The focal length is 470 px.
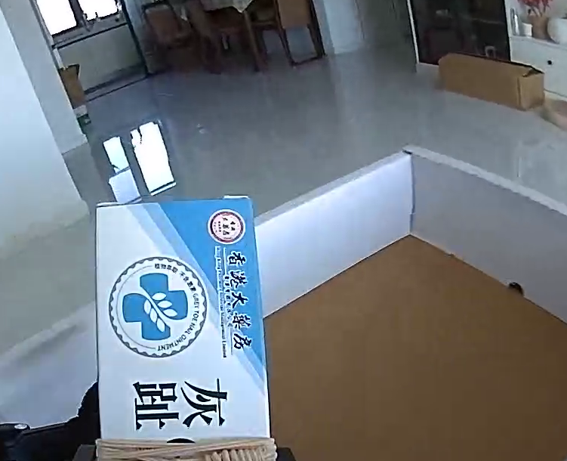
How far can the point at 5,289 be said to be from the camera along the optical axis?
1.584m

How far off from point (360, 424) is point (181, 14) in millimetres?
5277

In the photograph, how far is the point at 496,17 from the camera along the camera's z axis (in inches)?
104.49

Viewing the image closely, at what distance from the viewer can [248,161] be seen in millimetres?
2335

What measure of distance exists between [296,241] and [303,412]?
15.1 cm

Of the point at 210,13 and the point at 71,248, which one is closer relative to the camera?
the point at 71,248

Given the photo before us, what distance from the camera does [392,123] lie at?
2510 millimetres

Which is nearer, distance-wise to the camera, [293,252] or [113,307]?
[113,307]

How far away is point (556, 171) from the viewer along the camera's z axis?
185.5 cm

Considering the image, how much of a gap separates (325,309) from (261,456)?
13.32 inches

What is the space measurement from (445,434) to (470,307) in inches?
5.59

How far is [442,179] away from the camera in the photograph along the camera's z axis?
46.2 cm

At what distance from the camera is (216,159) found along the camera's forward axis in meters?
2.440

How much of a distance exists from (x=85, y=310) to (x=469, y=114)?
2.632 meters

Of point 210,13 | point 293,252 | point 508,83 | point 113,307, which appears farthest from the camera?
point 210,13

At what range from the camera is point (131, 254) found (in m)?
0.109

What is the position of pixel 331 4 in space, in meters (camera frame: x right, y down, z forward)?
(0.564, -2.213, 4.138)

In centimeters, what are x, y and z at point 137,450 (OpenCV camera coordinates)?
(-3.1, 4.7, 8.8)

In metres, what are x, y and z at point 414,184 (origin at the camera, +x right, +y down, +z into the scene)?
(0.141, -0.054, 0.488)

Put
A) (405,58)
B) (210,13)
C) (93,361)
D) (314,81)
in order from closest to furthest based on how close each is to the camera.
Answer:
(93,361), (314,81), (405,58), (210,13)

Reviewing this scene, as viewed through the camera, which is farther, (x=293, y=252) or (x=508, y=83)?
(x=508, y=83)

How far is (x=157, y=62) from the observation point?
5.090m

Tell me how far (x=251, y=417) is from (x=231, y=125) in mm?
2909
